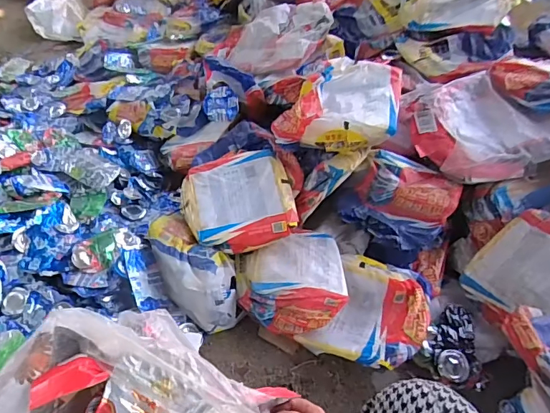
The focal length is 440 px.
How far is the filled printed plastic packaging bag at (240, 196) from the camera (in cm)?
105.4
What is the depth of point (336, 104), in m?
1.015
